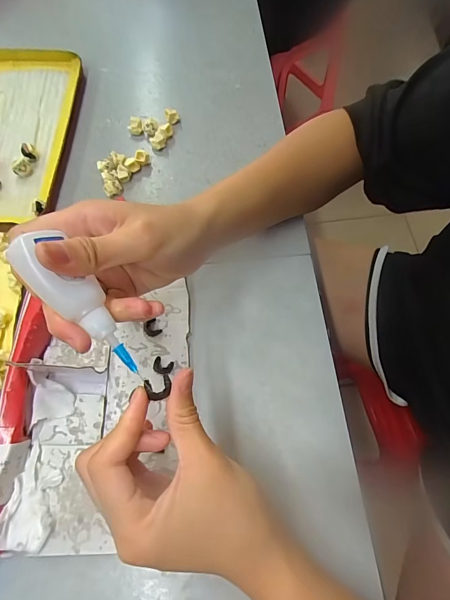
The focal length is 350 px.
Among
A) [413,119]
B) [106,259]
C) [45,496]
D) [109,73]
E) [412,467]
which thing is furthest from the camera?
[412,467]

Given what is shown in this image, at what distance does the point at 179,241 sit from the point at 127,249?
31mm

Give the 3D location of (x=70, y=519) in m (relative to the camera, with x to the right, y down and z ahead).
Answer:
(-0.110, 0.155, 0.243)

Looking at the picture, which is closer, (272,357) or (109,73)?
(272,357)

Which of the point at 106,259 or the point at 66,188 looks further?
the point at 66,188

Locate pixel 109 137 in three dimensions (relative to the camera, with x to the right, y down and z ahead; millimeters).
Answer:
(-128, -180, 384)

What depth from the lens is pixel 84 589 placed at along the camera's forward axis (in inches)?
9.00

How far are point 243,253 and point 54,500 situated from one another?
0.24m

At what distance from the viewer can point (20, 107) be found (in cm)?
38.5

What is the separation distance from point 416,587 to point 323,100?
1.26m

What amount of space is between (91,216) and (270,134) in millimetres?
245

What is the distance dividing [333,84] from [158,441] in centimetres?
128.4

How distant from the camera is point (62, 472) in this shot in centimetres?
25.3

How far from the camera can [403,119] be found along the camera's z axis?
280mm

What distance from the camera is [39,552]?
0.23 m

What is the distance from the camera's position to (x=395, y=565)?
0.45m

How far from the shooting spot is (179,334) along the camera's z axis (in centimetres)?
29.2

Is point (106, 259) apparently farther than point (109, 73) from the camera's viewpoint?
No

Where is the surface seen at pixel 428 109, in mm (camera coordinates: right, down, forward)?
(151, -142, 261)

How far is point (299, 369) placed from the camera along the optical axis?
0.948 ft

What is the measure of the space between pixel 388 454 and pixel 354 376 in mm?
129

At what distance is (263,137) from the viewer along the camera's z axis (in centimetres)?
36.9

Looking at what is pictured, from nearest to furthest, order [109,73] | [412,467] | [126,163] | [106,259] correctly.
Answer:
[106,259] → [126,163] → [109,73] → [412,467]
